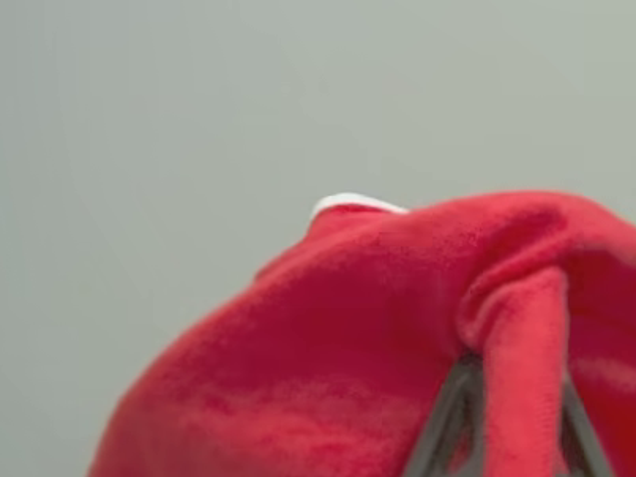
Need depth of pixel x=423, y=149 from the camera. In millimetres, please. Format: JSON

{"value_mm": 566}

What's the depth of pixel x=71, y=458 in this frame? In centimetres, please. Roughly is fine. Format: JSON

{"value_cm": 53}

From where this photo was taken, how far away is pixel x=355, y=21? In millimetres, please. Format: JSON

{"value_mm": 530}

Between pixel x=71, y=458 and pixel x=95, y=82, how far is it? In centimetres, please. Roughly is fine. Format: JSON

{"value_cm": 24}

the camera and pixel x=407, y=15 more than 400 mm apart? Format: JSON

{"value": true}

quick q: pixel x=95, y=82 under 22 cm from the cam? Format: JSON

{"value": false}

